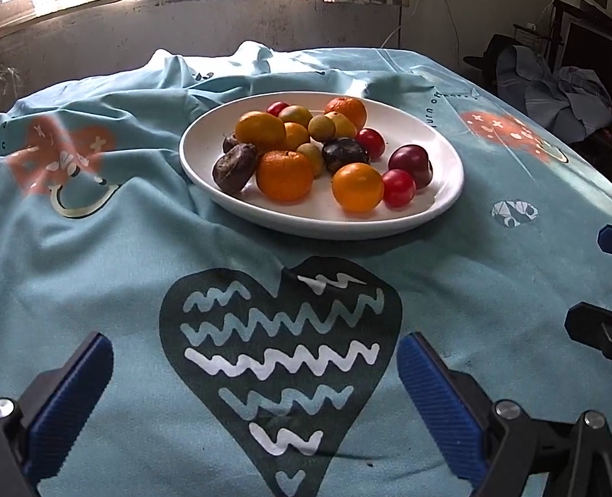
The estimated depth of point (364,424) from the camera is 16.4 centimeters.
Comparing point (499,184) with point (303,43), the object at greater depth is point (303,43).
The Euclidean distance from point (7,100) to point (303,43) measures 97.5 centimeters.
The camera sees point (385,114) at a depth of 38.4 centimeters.
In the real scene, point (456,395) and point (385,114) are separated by 36.1 centimeters, point to point.
